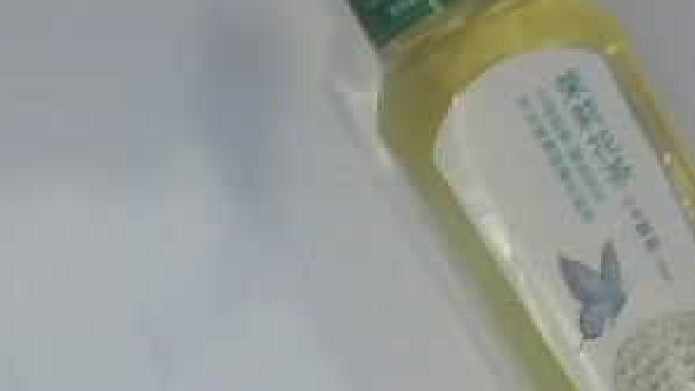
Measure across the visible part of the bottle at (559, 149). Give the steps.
True size ≈ 5.6 cm
Edge pixels: (435, 221), (651, 96)
Size in pixels = √((651 - 435)² + (221 - 96)²) = 250 px
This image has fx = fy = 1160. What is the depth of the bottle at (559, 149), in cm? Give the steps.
Depth = focal length × true size / size in pixels = 1160 × 5.6 / 250 = 26.0 cm
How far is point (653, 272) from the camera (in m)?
0.258
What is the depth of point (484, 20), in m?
0.258
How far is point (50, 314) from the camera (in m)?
0.315
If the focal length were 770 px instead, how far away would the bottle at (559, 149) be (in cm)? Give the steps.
Depth = focal length × true size / size in pixels = 770 × 5.6 / 250 = 17.2 cm
